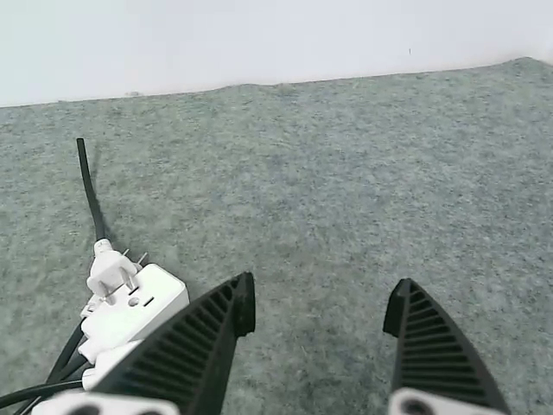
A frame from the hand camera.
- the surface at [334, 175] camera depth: 12 inches
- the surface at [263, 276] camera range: 9 inches
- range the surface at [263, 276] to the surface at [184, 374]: 6 inches
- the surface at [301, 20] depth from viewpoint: 16 inches
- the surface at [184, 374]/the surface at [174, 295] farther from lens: the surface at [174, 295]
